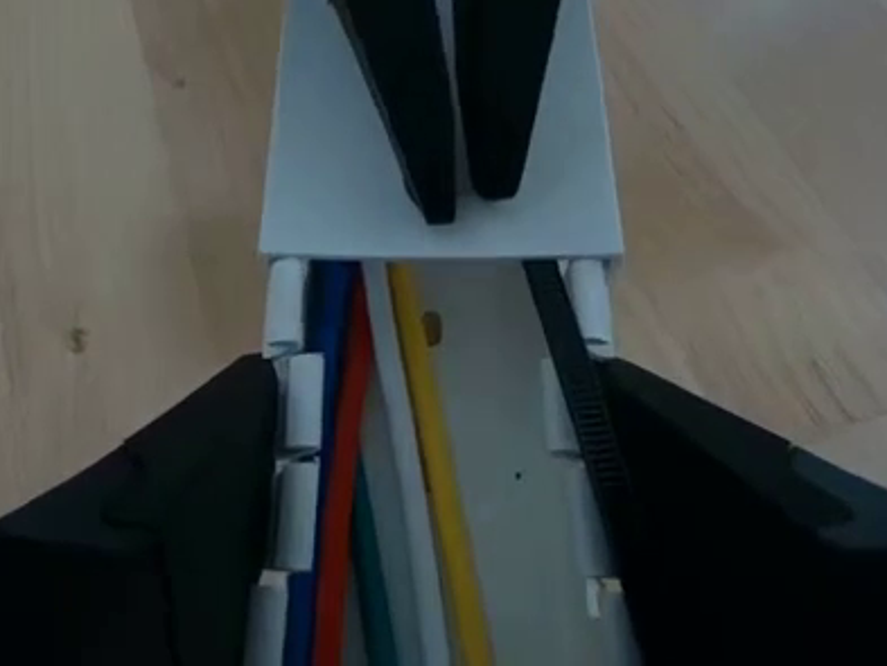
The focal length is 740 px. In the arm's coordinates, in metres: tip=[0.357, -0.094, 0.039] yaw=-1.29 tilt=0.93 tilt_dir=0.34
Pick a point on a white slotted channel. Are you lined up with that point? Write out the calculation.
White slotted channel: pixel (499, 362)
Spot straight below the gripper: (430, 439)
Offset right in the picture ≈ 0.014 m
Offset up in the picture ≈ 0.018 m
Picture right, in the arm's axes = (cos(yaw), sin(yaw)) = (cos(-1.29), sin(-1.29)) = (0.277, -0.961)
Picture up, in the arm's axes = (-sin(yaw), cos(yaw)) = (0.961, 0.277)
Move = offset right × picture right + offset up × picture up = 0.014 × (0.277, -0.961) + 0.018 × (0.961, 0.277) = (0.021, -0.008) m
Goal = tip + move = (0.357, -0.094) + (0.021, -0.008) = (0.378, -0.102) m
Length of the move = √(0.021² + (-0.008)²) = 0.022 m
Lined up (within 0.02 m)? 0.022 ≥ 0.02, so no
